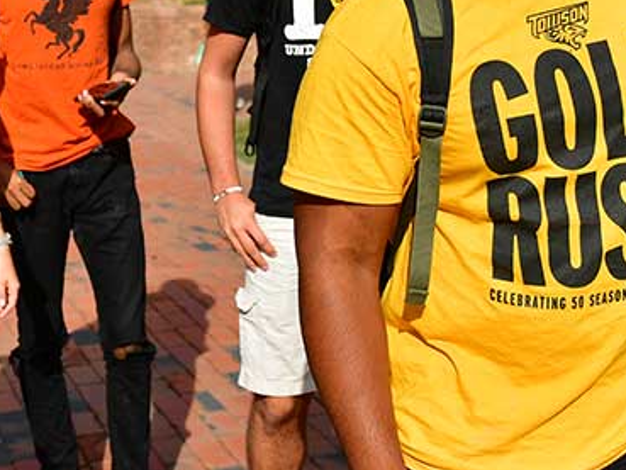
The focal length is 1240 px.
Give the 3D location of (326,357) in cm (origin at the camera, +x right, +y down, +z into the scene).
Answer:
(2, 19, 196)

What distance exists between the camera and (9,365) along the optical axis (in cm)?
579

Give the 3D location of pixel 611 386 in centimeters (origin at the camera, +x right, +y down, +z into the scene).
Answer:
(48, 24, 215)

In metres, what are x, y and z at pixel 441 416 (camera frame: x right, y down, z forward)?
(0.20, 0.29, 2.08)

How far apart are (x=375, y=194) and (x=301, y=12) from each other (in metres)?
1.53

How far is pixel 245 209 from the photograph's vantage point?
3.35 m

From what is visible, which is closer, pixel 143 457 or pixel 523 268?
pixel 523 268

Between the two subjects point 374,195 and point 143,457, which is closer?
point 374,195

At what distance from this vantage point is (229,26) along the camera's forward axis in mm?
3497

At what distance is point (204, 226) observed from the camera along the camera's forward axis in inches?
329

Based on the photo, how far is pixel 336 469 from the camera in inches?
181

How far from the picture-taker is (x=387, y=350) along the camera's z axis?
80.5 inches

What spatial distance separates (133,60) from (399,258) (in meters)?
2.16

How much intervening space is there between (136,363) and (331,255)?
6.76 feet

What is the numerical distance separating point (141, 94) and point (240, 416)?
397 inches

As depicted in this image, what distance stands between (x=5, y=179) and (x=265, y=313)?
94 centimetres

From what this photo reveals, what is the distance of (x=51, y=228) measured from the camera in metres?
3.82

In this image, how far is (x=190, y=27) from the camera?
16.0 m

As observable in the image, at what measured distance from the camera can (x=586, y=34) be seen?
2037mm

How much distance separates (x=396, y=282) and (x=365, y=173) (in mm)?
245
